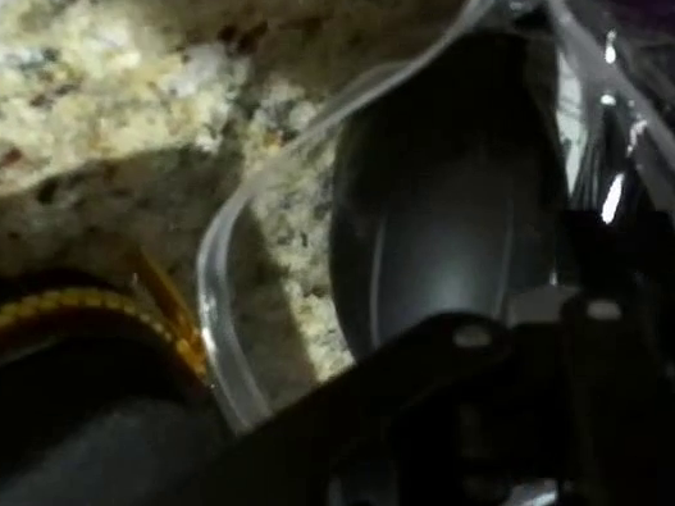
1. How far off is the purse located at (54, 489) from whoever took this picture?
About 162 mm
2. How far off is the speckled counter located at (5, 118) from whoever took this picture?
About 179 mm
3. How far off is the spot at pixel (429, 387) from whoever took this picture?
About 111 mm
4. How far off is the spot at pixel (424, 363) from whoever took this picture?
About 115 mm
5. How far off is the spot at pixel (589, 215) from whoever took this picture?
About 158 mm
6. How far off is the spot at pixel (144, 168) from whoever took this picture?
About 197 mm
